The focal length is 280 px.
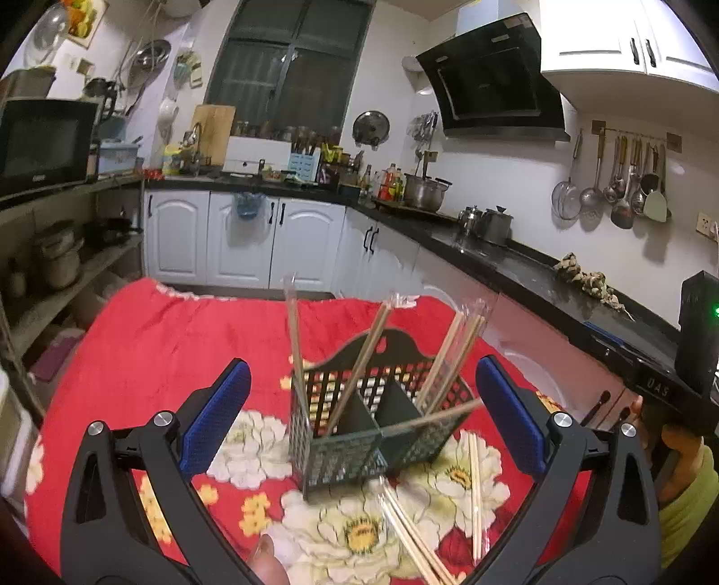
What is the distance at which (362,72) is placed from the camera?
1.754 metres

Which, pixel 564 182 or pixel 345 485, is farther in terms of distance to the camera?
pixel 564 182

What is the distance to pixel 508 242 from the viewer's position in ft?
3.836

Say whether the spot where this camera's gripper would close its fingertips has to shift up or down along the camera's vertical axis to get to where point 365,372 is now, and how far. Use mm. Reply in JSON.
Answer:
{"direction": "down", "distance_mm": 52}

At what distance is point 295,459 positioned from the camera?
0.242 m

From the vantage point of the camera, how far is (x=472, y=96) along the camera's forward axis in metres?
1.128

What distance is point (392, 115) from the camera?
195.9cm

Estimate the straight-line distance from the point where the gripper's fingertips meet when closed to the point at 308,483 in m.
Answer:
0.182

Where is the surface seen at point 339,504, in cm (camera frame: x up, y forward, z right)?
(-21.7, 21.4, -2.0)

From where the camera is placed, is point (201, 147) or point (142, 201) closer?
point (142, 201)

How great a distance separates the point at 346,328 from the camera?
21.14 inches

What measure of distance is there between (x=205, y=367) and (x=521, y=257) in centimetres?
109.9

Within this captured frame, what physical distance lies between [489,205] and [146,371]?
1.500 meters

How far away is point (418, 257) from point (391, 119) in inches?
63.92

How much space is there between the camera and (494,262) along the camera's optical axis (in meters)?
0.695

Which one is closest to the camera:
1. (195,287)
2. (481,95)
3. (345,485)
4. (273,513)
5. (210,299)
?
(273,513)

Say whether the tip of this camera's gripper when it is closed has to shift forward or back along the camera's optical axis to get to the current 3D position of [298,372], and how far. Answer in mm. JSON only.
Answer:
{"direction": "forward", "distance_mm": 99}

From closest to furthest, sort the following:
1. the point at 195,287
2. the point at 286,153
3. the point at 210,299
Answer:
the point at 210,299
the point at 195,287
the point at 286,153

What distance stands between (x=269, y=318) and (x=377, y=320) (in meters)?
0.324

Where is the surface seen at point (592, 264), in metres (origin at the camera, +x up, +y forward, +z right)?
(0.083, 0.776, 0.886)

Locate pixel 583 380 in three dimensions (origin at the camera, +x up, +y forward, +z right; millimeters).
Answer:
(-179, 375, 428)

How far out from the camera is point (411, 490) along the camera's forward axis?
243 mm

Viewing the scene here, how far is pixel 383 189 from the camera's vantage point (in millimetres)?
1805

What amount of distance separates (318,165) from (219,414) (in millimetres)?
2133

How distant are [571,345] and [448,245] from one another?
1.513ft

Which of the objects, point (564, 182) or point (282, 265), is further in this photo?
point (282, 265)

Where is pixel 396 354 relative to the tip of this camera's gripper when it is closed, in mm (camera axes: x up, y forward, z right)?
(-35, 147, 38)
